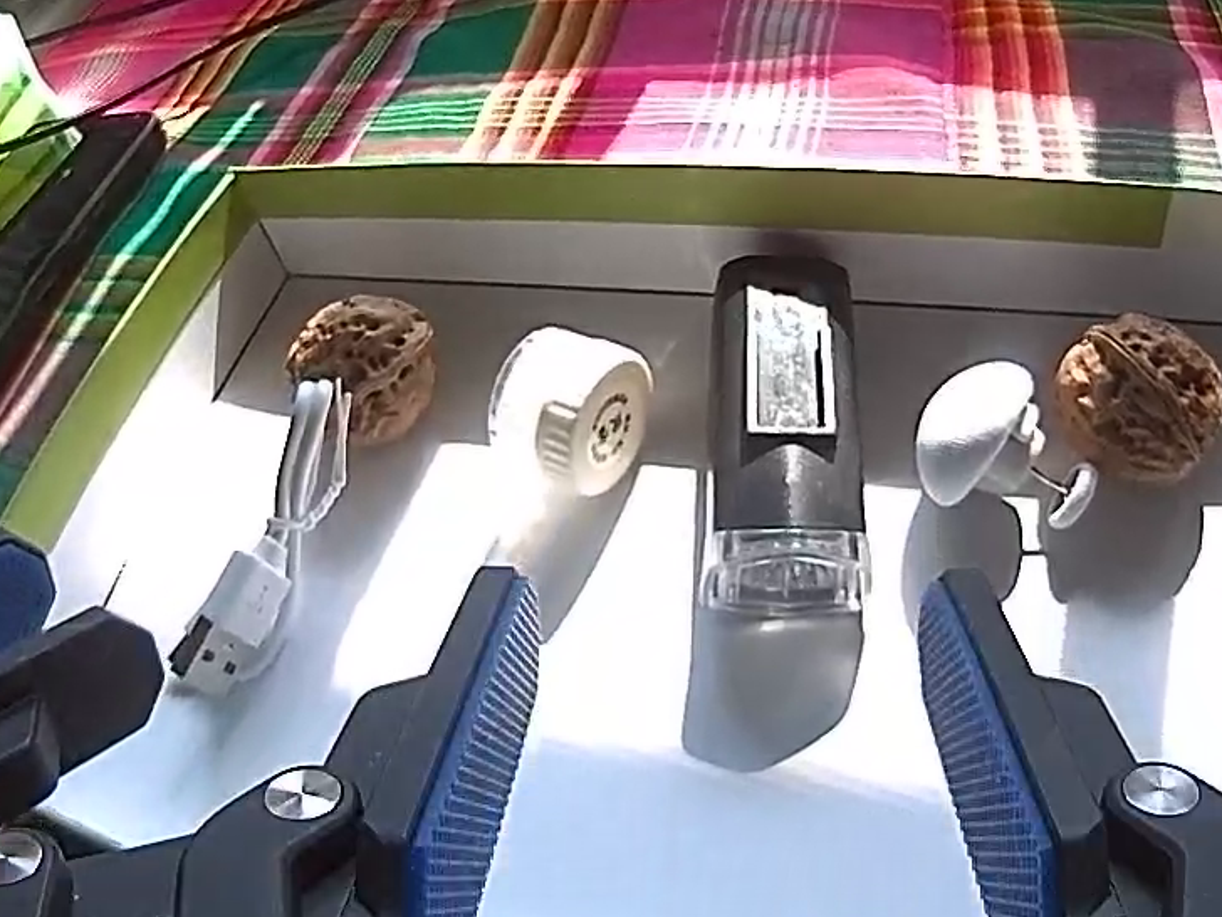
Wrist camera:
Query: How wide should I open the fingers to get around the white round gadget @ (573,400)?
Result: 0.029 m.
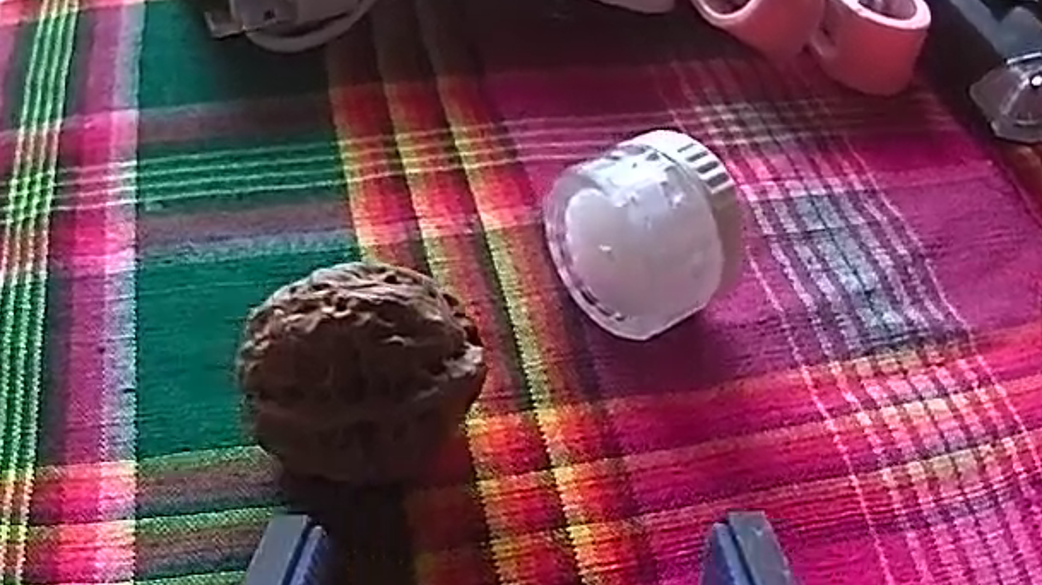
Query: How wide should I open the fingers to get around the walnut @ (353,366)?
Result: 0.031 m.
